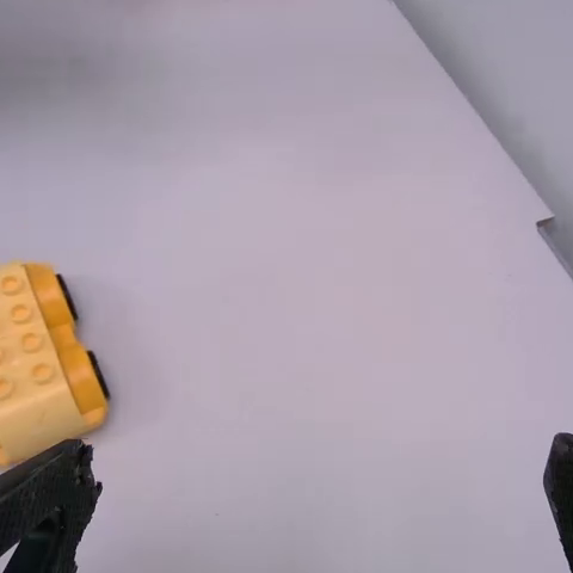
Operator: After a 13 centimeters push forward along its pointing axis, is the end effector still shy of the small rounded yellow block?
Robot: No.
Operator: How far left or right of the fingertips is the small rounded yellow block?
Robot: Left 12.5 centimeters.
